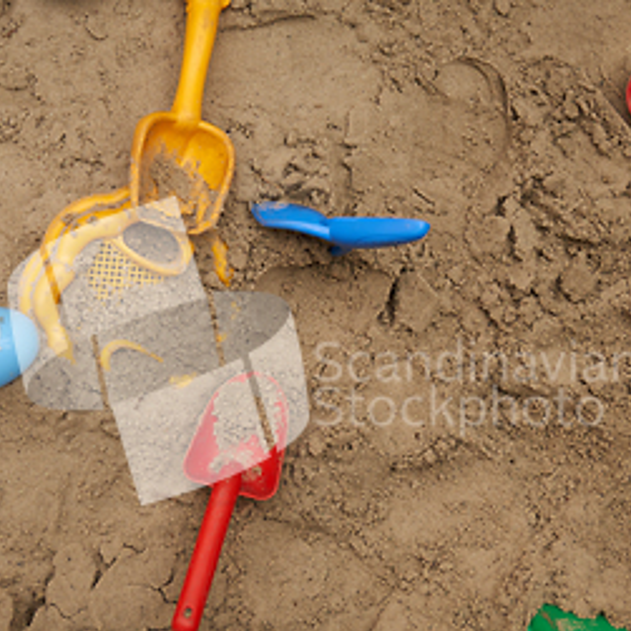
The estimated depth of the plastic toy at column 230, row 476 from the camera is 22.6 in.
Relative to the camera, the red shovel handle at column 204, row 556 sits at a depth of 22.2 in.
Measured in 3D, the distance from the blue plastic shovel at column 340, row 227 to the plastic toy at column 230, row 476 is 7.8 in.
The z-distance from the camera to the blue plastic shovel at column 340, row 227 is 21.8 in.
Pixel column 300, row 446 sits 23.8 in from the camera.
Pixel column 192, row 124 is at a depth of 23.0 in.
